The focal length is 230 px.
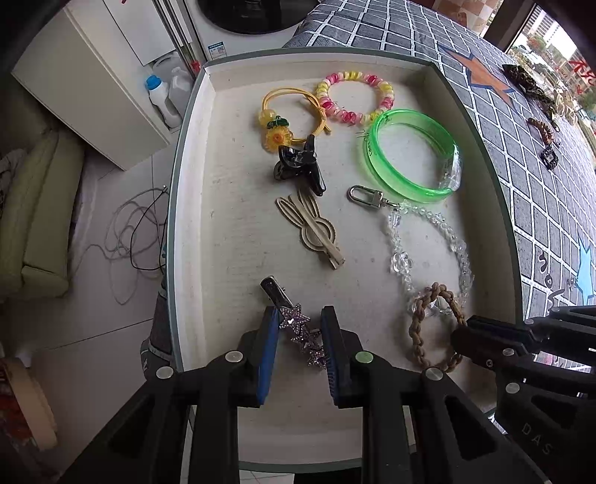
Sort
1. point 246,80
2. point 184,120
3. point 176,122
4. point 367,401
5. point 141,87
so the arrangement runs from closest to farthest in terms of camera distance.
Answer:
point 367,401 < point 184,120 < point 246,80 < point 141,87 < point 176,122

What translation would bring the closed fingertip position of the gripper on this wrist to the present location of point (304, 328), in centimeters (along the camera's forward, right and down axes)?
(-0.3, 0.3, 0.8)

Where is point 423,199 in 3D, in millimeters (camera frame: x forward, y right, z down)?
(135, 82, -37)

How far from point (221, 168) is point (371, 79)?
0.155m

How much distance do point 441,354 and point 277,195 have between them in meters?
0.154

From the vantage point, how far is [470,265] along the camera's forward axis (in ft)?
0.436

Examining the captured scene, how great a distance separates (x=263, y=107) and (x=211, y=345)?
0.559 feet

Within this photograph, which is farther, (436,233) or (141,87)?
(141,87)

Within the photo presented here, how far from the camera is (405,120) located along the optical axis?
147mm

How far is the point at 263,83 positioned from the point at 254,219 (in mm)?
132

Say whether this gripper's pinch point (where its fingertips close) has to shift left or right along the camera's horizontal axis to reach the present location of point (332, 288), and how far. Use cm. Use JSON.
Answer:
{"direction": "right", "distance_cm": 1.9}

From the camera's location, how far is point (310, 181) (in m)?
0.134

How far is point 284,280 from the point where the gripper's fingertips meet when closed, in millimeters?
22

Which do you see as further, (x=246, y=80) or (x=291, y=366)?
(x=246, y=80)

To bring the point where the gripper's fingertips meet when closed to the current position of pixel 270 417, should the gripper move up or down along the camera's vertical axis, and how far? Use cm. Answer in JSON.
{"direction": "down", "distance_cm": 7.2}

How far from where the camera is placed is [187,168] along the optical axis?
0.128 m

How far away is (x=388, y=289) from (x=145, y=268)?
848mm

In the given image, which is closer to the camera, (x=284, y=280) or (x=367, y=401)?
(x=367, y=401)

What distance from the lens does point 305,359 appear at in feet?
0.418

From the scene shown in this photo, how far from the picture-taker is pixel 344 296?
132mm

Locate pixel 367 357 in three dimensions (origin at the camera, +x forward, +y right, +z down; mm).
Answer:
(79, 25, 39)

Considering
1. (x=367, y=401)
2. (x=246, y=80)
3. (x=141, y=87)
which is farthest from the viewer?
(x=141, y=87)

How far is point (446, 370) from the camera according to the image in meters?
0.120

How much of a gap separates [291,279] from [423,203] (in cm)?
10.3

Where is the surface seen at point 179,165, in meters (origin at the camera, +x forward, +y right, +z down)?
(0.119, -0.074, -0.054)

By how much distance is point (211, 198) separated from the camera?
0.146m

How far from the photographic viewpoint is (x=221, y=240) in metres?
0.141
